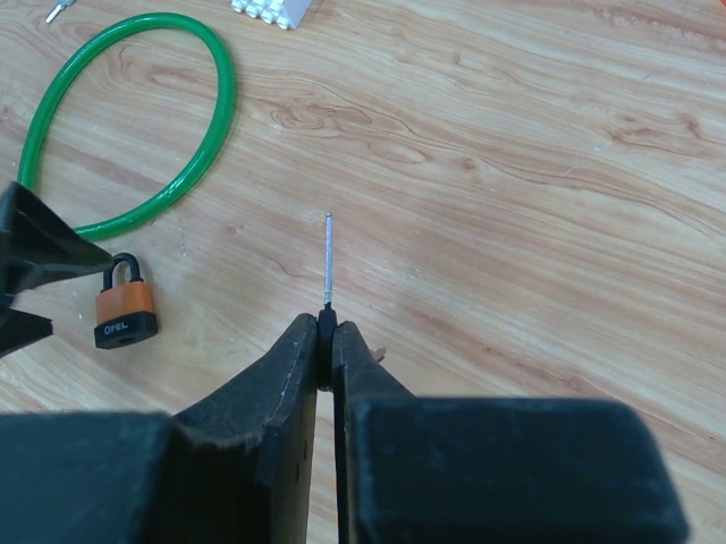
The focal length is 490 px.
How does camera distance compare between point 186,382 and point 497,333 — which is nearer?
point 497,333

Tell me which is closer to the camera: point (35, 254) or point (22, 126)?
point (35, 254)

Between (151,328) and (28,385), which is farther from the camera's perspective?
(28,385)

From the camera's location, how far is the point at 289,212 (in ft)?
1.20

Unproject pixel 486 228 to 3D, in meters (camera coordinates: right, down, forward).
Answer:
(0.083, -0.030, 0.334)

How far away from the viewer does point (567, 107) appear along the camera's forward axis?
33.7 cm

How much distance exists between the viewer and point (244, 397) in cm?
8.6

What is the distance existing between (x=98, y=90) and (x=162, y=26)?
0.08m

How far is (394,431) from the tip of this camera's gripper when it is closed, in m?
0.12

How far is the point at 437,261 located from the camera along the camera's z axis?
1.104ft

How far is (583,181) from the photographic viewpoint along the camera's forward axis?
32.6cm

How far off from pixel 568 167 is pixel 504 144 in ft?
0.15

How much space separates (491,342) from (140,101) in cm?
35.3

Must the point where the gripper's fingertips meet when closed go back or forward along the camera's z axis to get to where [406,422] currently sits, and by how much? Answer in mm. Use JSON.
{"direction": "back", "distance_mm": 116}

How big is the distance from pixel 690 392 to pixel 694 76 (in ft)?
0.67

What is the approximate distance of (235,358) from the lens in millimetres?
354

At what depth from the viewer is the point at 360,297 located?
0.34m

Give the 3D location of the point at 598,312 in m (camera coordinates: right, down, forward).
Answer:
(0.148, 0.025, 0.310)

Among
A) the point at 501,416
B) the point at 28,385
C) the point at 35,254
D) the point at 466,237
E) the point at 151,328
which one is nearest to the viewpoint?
the point at 501,416

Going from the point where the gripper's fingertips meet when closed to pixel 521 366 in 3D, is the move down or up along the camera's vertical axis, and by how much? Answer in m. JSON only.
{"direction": "down", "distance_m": 0.043}

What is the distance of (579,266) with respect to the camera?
0.32 metres

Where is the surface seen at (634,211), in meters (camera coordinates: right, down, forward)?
(0.174, -0.039, 0.316)

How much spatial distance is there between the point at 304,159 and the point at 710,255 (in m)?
0.28

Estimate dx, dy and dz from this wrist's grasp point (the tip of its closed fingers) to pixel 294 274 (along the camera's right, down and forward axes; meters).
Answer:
(-0.039, -0.015, 0.207)

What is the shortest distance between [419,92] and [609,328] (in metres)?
0.21

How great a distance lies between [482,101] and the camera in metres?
0.35

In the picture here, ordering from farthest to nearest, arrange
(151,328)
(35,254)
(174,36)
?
(174,36) > (151,328) > (35,254)
